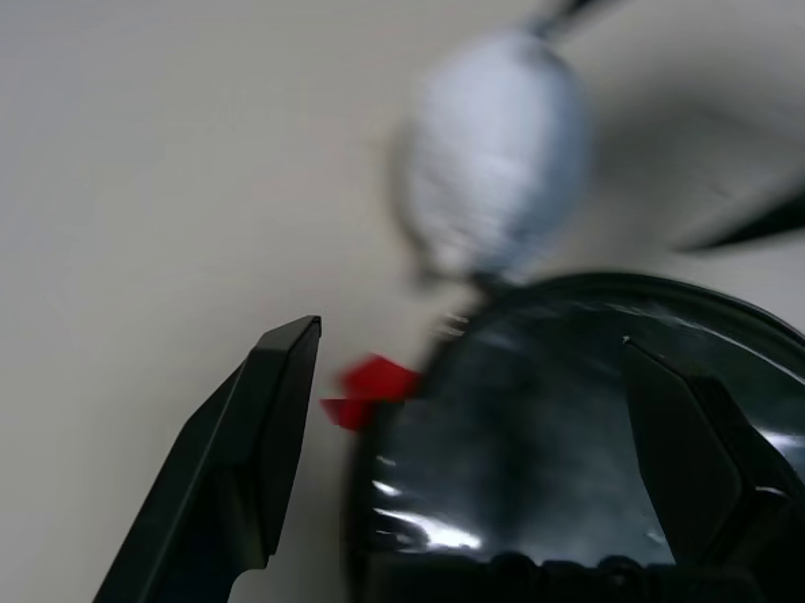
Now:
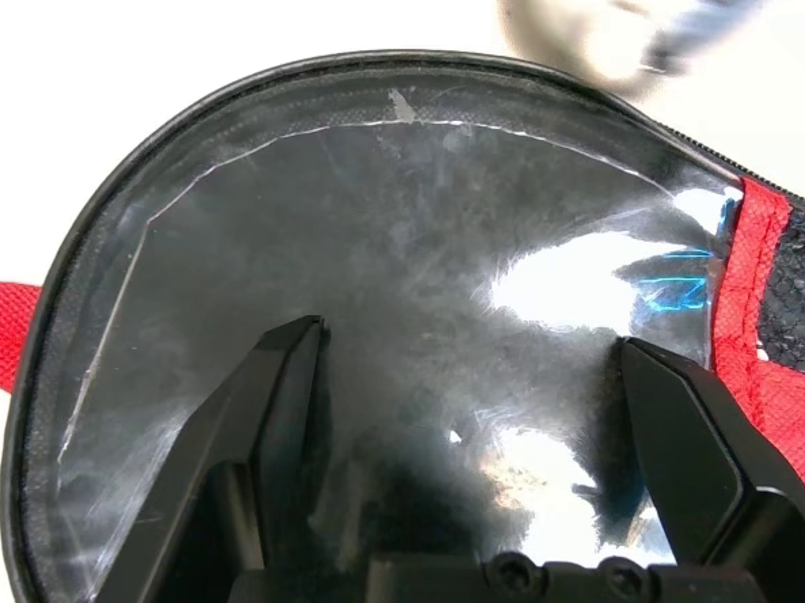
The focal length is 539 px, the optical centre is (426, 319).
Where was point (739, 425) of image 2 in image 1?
on the gripper
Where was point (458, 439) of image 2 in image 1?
hidden
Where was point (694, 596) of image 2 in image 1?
on the gripper
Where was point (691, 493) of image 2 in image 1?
on the gripper
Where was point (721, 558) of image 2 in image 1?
on the gripper
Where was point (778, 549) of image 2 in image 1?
on the gripper
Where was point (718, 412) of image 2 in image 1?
on the gripper
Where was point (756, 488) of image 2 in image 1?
on the gripper
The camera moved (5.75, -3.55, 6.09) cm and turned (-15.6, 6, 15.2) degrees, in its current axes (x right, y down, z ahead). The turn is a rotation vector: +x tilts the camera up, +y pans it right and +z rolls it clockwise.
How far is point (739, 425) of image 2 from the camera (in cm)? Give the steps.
In image 1: it moves with the camera, so can't triangulate
Depth by eye ~ 8.6 cm
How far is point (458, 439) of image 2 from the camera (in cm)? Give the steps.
In image 1: hidden, so can't triangulate
Depth by eye ~ 11.9 cm
